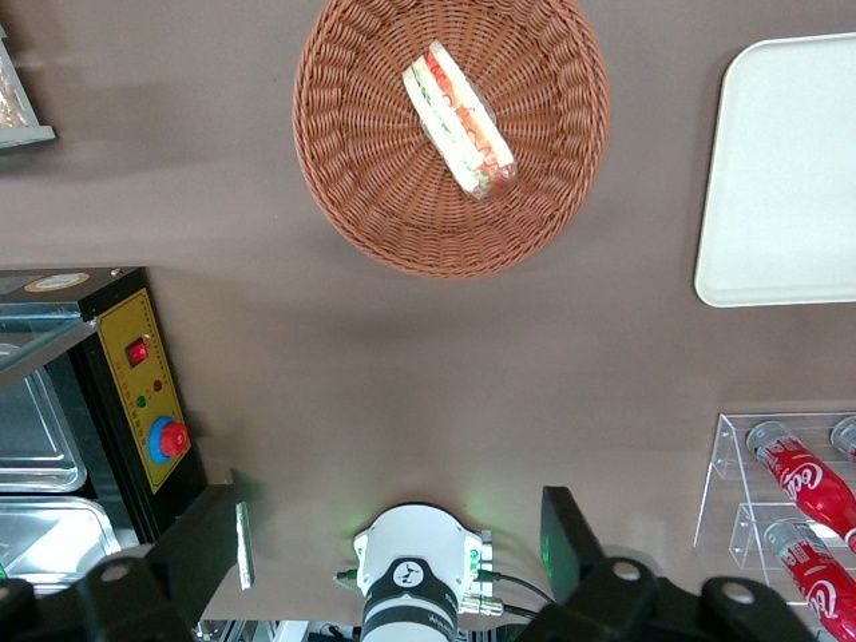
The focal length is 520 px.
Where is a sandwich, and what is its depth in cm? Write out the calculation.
Location: (458, 119)
Edges: (431, 137), (483, 104)
Size in pixels = sqrt((483 - 431)**2 + (137 - 104)**2) = 62 px
Physical size ~ 5.2 cm
Distance from the camera = focal length * physical size / size in pixels = 520 * 5.2 / 62 = 43.6 cm
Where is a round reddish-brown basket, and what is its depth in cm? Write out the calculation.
Location: (363, 161)
Edges: (294, 139), (606, 139)
Size in pixels = 606 - 294 = 312 px
Physical size ~ 29.2 cm
Distance from the camera = focal length * physical size / size in pixels = 520 * 29.2 / 312 = 48.7 cm
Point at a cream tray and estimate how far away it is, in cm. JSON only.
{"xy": [789, 175], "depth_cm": 53.0}
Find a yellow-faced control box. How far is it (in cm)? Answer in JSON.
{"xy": [141, 403], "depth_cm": 59.7}
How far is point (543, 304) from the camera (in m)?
0.606
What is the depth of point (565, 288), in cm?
59.7
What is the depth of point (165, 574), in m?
0.112
